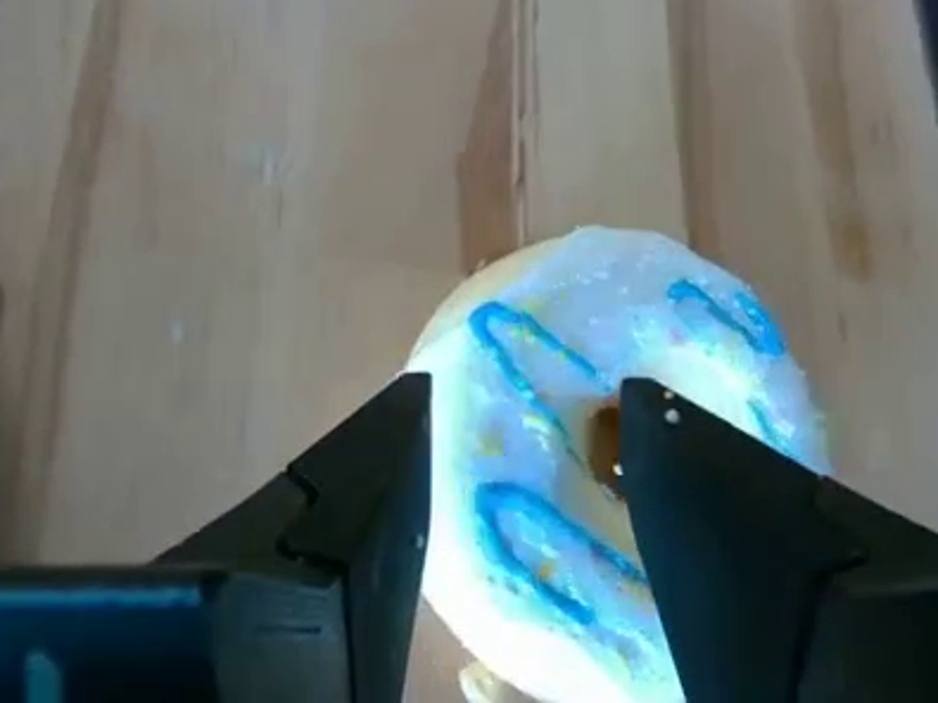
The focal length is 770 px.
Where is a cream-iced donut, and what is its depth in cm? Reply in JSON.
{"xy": [604, 307], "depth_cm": 13.4}
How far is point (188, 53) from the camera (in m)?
0.152
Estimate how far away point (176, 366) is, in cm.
13.4
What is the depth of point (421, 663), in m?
0.133
